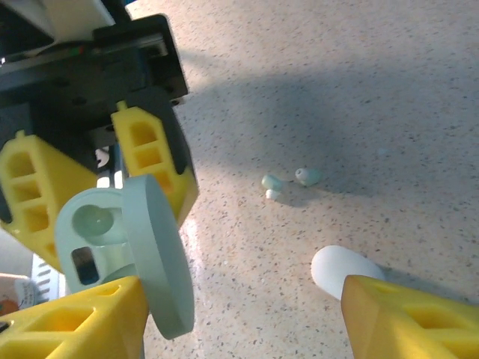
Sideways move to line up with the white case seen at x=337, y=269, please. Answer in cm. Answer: Approximately 7.6 centimetres right.
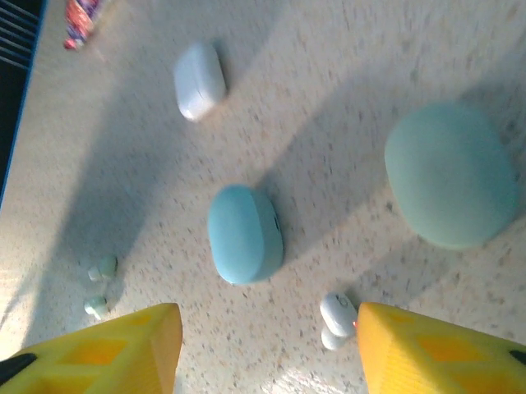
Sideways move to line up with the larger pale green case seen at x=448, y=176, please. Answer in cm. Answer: Approximately 6.7 centimetres right.
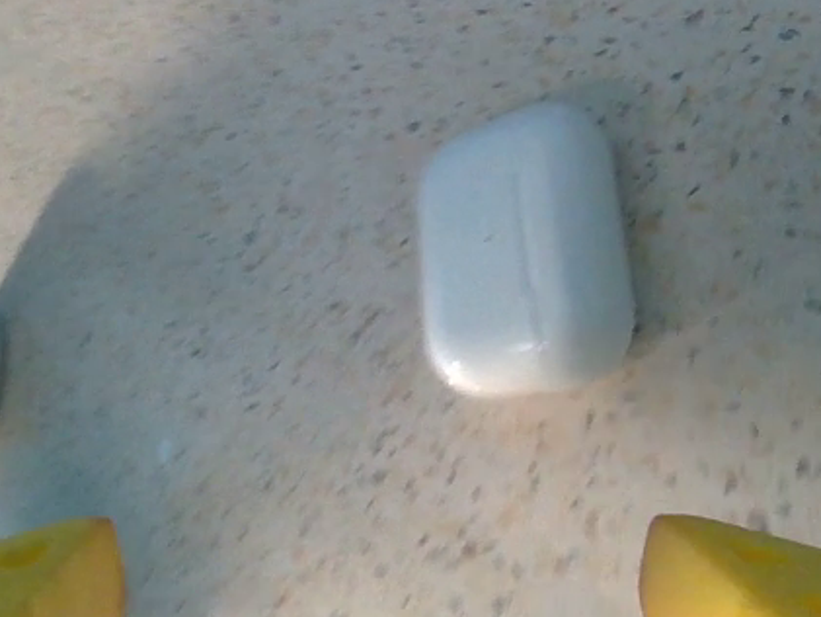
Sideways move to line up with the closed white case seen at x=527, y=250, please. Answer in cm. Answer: Approximately 2.9 centimetres right.
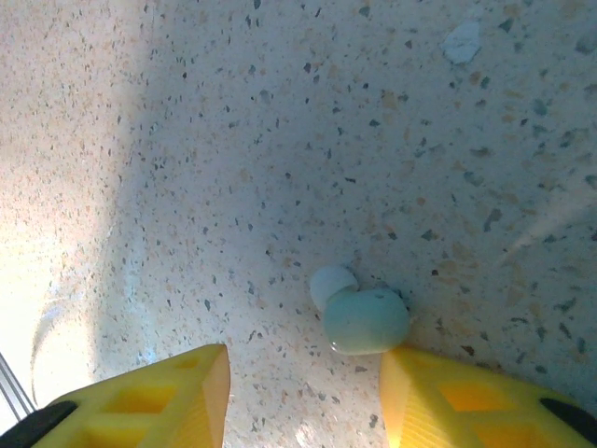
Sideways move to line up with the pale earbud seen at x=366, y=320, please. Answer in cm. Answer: Approximately 1.4 centimetres right.
